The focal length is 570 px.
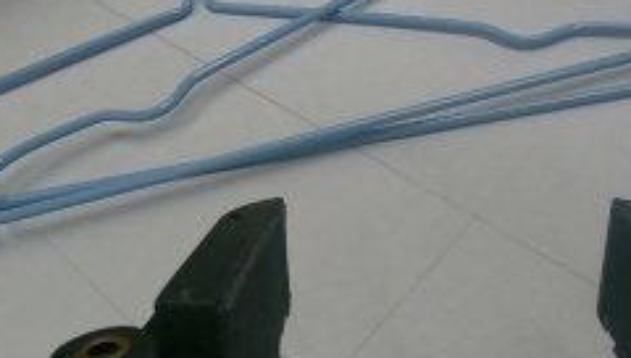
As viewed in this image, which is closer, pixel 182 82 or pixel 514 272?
pixel 514 272

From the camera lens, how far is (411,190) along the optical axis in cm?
19.1

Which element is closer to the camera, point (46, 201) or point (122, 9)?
point (46, 201)

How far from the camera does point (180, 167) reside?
21.2 cm

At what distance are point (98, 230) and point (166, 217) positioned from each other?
0.91 inches

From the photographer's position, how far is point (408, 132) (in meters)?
0.208

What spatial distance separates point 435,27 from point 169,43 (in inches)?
4.60

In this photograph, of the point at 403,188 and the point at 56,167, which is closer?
the point at 403,188

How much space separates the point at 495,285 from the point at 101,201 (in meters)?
0.139

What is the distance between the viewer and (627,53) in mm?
212

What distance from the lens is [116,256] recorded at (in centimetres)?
19.4

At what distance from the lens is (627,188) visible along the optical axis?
0.576 feet

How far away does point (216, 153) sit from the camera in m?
0.218

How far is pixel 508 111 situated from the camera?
0.204 metres

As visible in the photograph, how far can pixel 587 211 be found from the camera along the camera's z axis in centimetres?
17.3

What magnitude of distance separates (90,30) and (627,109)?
0.774ft

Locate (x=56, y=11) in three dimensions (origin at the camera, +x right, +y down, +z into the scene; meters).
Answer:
(-0.122, -0.079, 0.297)

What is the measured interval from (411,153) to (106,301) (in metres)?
0.110

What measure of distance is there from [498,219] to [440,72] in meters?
0.075

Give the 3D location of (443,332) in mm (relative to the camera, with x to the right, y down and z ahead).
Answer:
(36, 43, 156)

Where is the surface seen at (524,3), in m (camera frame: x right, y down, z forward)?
(0.093, -0.077, 0.247)

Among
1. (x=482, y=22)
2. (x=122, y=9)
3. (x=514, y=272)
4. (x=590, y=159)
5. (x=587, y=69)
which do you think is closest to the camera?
(x=514, y=272)

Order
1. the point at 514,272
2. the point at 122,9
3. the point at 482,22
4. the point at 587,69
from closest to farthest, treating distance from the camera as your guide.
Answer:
1. the point at 514,272
2. the point at 587,69
3. the point at 482,22
4. the point at 122,9
